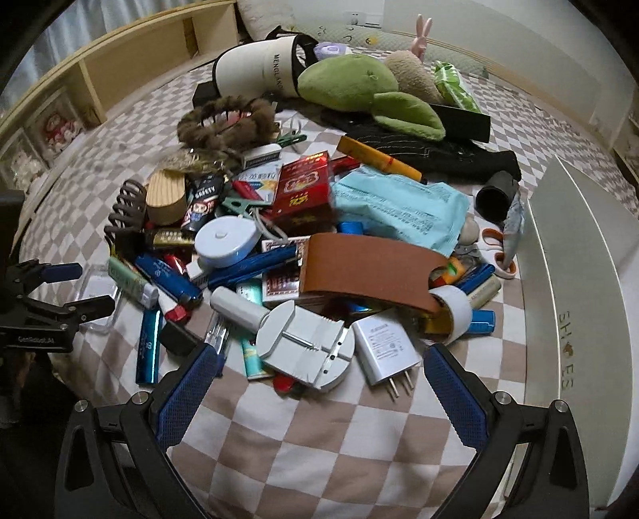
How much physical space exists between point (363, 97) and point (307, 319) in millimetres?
326

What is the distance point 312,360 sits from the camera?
0.486 ft

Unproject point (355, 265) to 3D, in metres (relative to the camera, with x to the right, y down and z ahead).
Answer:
(0.023, -0.007, 0.170)

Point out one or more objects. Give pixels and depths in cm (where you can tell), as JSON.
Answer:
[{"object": "brown leather strip", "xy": [368, 268], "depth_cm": 16.7}, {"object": "white plug charger", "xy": [385, 349], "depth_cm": 15.7}, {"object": "white open-topped box", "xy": [575, 288]}, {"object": "round white tape-measure case", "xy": [226, 242], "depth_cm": 18.9}, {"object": "red printed carton", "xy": [304, 188], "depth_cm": 21.6}, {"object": "green plush toy", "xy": [352, 82], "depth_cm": 27.9}]

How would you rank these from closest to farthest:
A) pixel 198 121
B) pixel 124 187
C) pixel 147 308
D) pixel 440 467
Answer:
pixel 440 467 < pixel 147 308 < pixel 124 187 < pixel 198 121

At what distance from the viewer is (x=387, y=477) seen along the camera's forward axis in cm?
12.3

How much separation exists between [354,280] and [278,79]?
410 mm

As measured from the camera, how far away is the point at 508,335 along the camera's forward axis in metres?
0.177

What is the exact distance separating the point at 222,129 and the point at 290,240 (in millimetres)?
290

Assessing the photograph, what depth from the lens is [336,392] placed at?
0.159 m

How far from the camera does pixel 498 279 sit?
196 mm

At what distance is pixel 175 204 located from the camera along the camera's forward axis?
0.655ft

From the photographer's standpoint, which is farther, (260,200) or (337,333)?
(260,200)

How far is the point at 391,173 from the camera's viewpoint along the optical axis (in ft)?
0.811

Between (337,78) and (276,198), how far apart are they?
23.9 centimetres

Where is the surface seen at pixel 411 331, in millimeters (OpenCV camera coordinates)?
(69, 43, 178)

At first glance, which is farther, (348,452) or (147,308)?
(147,308)

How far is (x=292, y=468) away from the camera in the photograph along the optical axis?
5.05 inches
